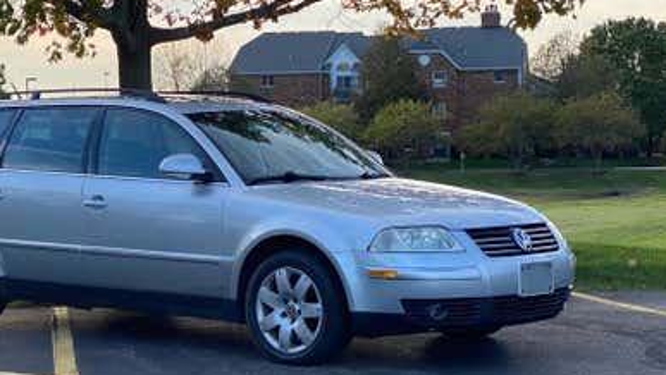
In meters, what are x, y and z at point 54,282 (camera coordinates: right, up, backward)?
(-1.93, -0.66, -8.49)

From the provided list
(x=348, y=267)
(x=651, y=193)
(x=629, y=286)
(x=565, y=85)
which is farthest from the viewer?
(x=565, y=85)

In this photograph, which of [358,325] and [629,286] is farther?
[629,286]

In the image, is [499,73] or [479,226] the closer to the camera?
[479,226]

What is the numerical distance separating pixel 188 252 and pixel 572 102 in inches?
2643

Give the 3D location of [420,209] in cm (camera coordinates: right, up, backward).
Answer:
(51, -13, -731)

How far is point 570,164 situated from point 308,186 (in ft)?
227

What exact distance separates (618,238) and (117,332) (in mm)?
19233

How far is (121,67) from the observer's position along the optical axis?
12.9m

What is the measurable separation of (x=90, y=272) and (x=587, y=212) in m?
37.2

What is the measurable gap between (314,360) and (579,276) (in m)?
5.18

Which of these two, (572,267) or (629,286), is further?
(629,286)

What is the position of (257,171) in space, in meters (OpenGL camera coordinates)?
(-0.48, 0.10, -7.90)

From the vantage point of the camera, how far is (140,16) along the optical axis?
12727mm

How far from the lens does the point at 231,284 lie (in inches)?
299

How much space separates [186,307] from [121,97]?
1.68m

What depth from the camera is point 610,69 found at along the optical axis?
80.6 meters

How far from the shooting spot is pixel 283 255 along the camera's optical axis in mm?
7353

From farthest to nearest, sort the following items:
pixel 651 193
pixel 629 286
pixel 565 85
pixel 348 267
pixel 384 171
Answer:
pixel 565 85
pixel 651 193
pixel 629 286
pixel 384 171
pixel 348 267

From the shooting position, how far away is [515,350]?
314 inches

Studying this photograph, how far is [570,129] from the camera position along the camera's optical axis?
70.4 meters

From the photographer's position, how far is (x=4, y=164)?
8899 mm

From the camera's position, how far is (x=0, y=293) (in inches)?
348
